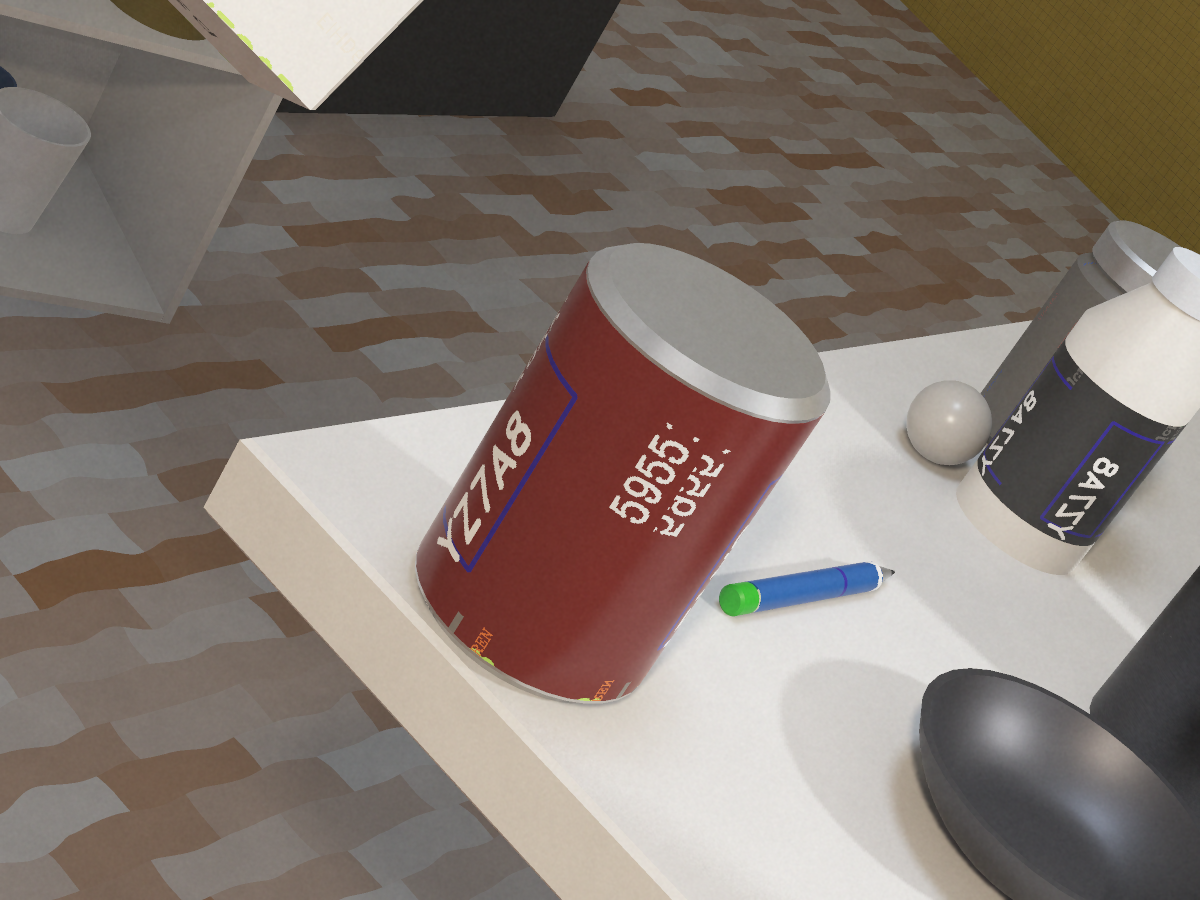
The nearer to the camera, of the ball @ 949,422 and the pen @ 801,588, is the pen.
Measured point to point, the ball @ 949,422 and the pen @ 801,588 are 16.4 cm apart.
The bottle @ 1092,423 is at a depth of 81.9 cm.
